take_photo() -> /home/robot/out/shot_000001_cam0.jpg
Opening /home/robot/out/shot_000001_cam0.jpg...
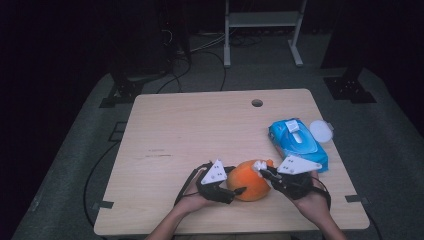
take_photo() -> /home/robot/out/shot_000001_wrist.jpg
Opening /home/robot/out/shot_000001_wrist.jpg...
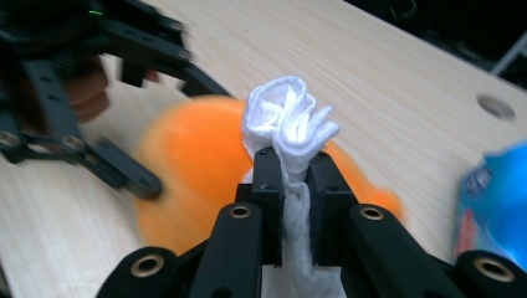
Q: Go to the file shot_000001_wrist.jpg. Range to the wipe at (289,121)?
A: approximately 3.8 inches
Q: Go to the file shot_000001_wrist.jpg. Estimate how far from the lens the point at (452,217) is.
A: approximately 9.5 inches
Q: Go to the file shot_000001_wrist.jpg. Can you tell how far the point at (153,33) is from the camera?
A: approximately 6.9 inches
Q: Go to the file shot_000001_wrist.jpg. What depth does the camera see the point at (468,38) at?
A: approximately 69.0 inches
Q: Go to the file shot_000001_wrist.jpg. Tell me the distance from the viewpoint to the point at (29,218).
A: approximately 7.8 inches
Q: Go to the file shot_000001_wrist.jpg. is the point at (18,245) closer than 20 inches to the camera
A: yes
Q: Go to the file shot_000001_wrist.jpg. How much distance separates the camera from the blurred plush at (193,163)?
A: approximately 4.6 inches
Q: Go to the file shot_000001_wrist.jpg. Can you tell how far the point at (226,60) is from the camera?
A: approximately 14.1 inches
